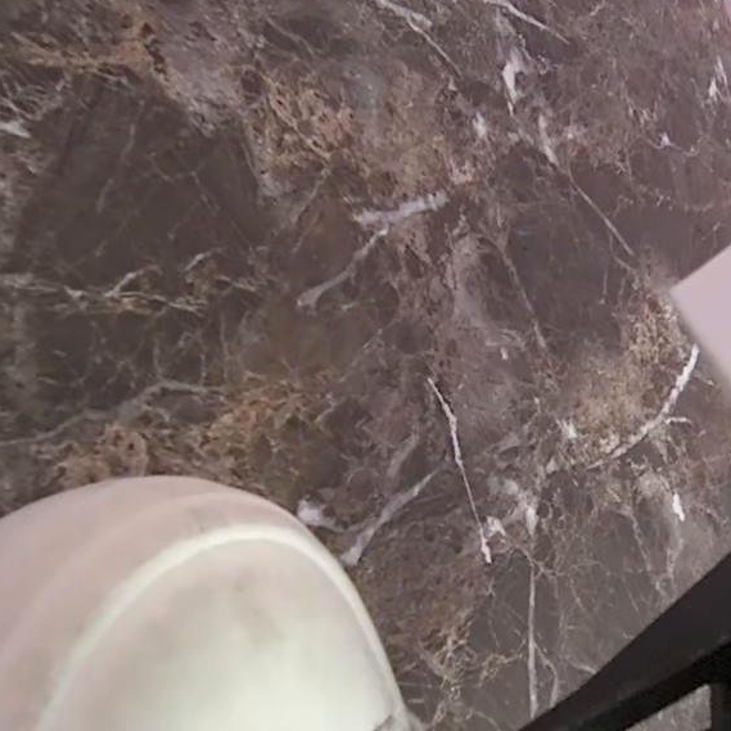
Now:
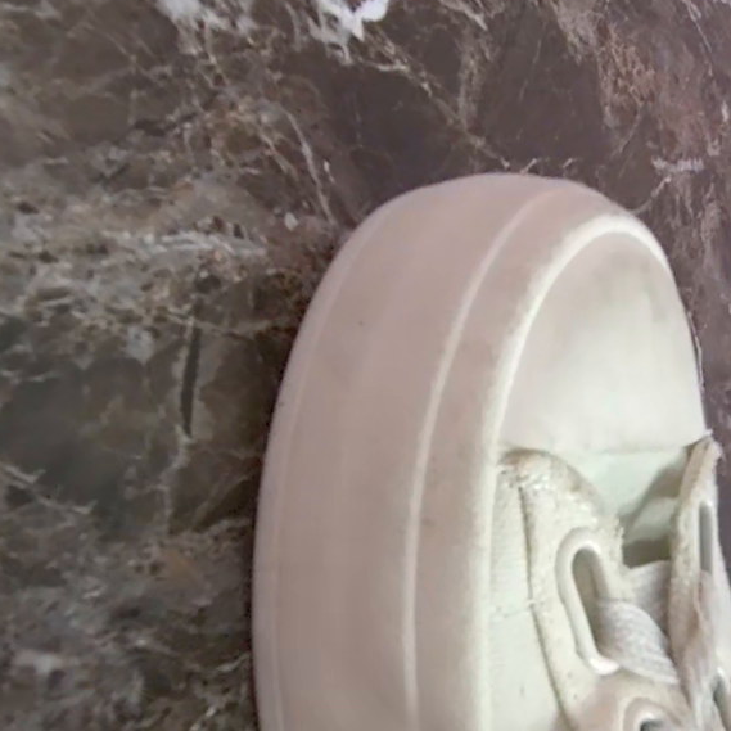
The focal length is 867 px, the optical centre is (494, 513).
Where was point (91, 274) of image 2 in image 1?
out of view
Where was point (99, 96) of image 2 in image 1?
out of view
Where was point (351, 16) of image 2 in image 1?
out of view
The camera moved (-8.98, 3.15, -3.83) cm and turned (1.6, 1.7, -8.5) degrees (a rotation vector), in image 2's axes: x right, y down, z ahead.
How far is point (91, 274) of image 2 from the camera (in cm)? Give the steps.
In image 1: out of view, so can't triangulate
Estimated depth ≈ 12.8 cm
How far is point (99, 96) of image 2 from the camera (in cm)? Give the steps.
In image 1: out of view, so can't triangulate
Estimated depth ≈ 13.3 cm
